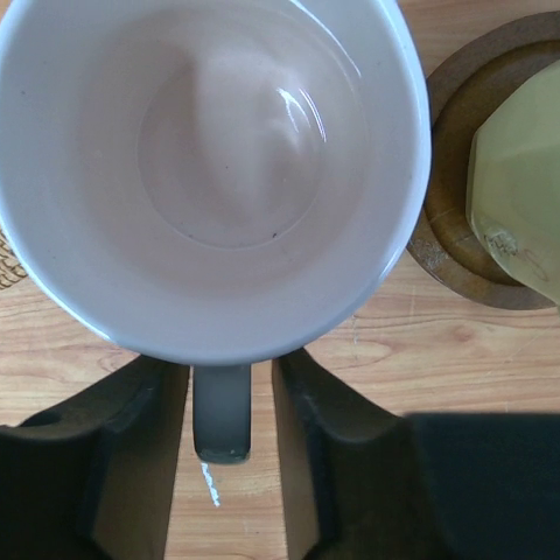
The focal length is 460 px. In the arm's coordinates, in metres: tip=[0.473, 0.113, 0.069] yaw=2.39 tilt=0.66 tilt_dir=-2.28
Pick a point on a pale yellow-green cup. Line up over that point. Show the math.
Pale yellow-green cup: pixel (557, 175)
Going straight down, the gripper lands at: (230, 336)
Error right in the picture ~ 0.077 m
Error up in the picture ~ 0.051 m
Picture right, in the arm's axes = (cos(yaw), sin(yaw)) = (cos(2.39), sin(2.39)) = (-0.731, 0.683)
Picture up, in the arm's axes = (-sin(yaw), cos(yaw)) = (-0.683, -0.731)
Move = error right * picture right + error up * picture up = 0.077 * (-0.731, 0.683) + 0.051 * (-0.683, -0.731) = (-0.091, 0.015) m
Goal = tip + move = (0.473, 0.113) + (-0.091, 0.015) = (0.382, 0.128) m
Length of the move = sqrt((-0.091)**2 + 0.015**2) = 0.092 m
Lined up before moving (within 0.02 m)? 0.092 >= 0.02, so no
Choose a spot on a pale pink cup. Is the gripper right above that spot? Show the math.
Pale pink cup: pixel (208, 175)
Going straight down, the gripper lands at: (230, 336)
Error right in the picture ~ -0.007 m
Error up in the picture ~ 0.052 m
Picture right, in the arm's axes = (cos(yaw), sin(yaw)) = (cos(2.39), sin(2.39)) = (-0.731, 0.683)
Picture up, in the arm's axes = (-sin(yaw), cos(yaw)) = (-0.683, -0.731)
Move = error right * picture right + error up * picture up = -0.007 * (-0.731, 0.683) + 0.052 * (-0.683, -0.731) = (-0.030, -0.043) m
Goal = tip + move = (0.473, 0.113) + (-0.030, -0.043) = (0.443, 0.070) m
Length of the move = sqrt((-0.030)**2 + (-0.043)**2) = 0.052 m
Lined up (within 0.02 m)? 0.052 >= 0.02, so no
